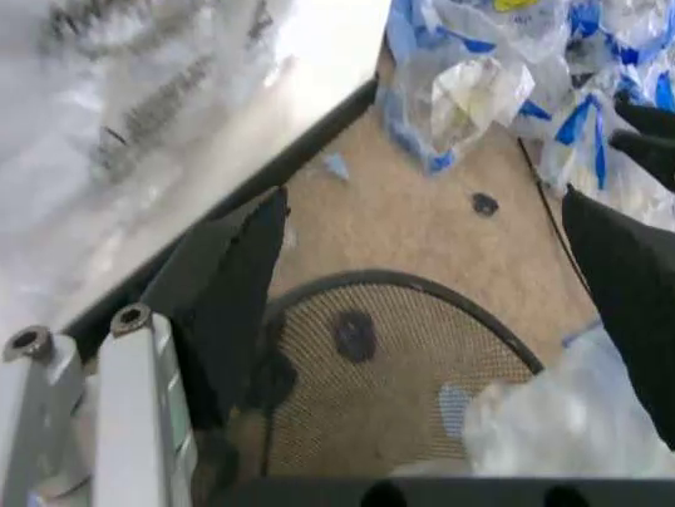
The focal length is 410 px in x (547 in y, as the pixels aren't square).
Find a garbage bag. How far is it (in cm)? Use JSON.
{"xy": [448, 93], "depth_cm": 79.0}
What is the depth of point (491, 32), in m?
0.833
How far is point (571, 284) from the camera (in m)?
0.734
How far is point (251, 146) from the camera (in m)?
0.531
